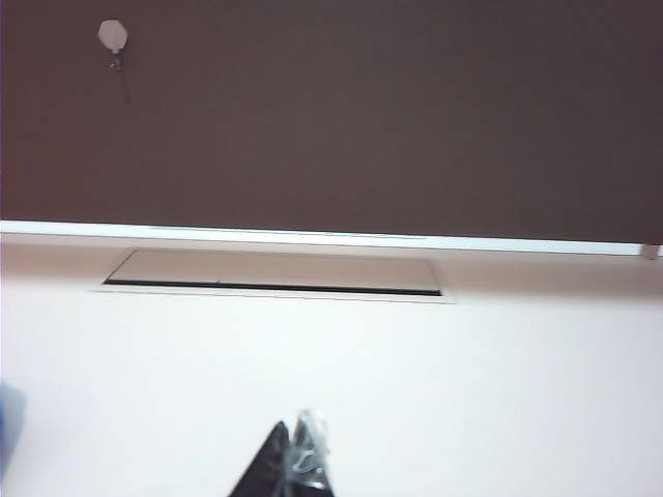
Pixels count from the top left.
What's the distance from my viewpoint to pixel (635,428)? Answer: 348 millimetres
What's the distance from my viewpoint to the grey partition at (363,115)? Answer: 563 millimetres
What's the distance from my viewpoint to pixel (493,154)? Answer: 585 millimetres
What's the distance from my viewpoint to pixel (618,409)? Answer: 365 millimetres
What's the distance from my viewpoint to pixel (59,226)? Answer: 639 millimetres
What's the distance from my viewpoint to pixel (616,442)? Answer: 334 millimetres
